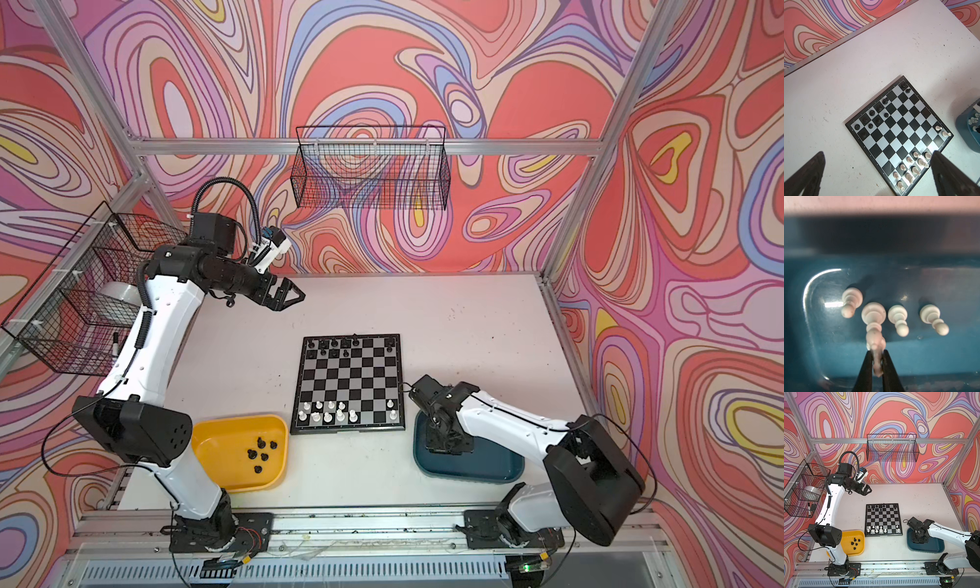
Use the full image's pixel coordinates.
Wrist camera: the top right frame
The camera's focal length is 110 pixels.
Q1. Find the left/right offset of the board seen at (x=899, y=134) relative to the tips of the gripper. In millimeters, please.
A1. 81 right

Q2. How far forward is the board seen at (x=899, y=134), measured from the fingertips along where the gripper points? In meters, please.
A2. 0.222

